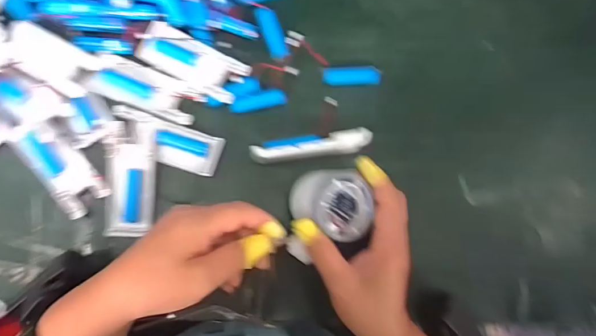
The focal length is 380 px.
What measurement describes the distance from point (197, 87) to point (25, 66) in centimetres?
16.1

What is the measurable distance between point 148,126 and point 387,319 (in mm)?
270

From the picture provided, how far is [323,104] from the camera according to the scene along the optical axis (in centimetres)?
38.9

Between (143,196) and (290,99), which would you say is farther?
(290,99)

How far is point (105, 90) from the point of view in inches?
13.80

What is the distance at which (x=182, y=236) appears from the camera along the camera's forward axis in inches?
9.63

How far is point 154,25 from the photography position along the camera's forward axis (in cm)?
36.4

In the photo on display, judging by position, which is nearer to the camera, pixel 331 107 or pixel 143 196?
pixel 143 196

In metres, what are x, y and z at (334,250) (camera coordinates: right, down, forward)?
(0.028, 0.068, 0.312)

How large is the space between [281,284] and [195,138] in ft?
0.53

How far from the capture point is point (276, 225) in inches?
11.84

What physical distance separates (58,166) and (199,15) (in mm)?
199

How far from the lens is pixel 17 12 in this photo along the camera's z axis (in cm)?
34.9

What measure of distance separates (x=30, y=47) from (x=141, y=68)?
10.3 cm

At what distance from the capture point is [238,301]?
346 mm

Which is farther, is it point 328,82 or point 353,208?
point 328,82

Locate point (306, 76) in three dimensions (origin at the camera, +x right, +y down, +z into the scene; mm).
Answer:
(7, -89, 376)

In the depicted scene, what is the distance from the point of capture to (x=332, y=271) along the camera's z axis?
0.31 metres

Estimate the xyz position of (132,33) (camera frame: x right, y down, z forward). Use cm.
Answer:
(-16.3, -13.1, 36.0)

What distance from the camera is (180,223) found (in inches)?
9.83

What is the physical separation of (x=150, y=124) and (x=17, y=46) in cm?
14.3
